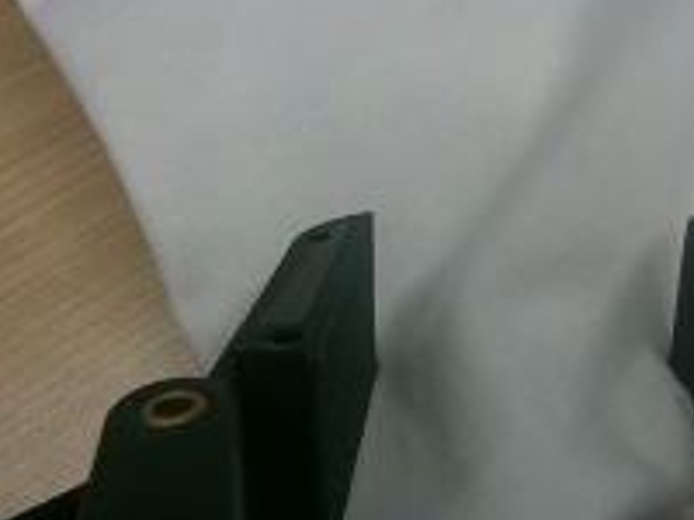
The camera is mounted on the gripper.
Tell me how far into the scene the point at <491, 507> sits, measured from the camera. Tell me briefly.
=> The point at <491, 507> sits about 3.4 in away.
Between the point at <525, 154> and the cloth seen at <588, 60>, what's the distance? Tell me briefly.
=> About 0.8 in apart.
distance from camera to the point at <64, 216>? Tell me briefly.
=> Close to 5.4 in.
Identify whichever of the point at <234, 286> and the point at <1, 157> lies farther from the camera. Tell me briefly.
=> It's the point at <1, 157>.
How far is the point at <57, 403> to the point at <1, 157>? Tell me briefly.
=> It's about 2.0 in.
How far apart, point to point, are the point at <491, 507> and the point at <234, 286>? Tell me briefly.
=> 1.8 in
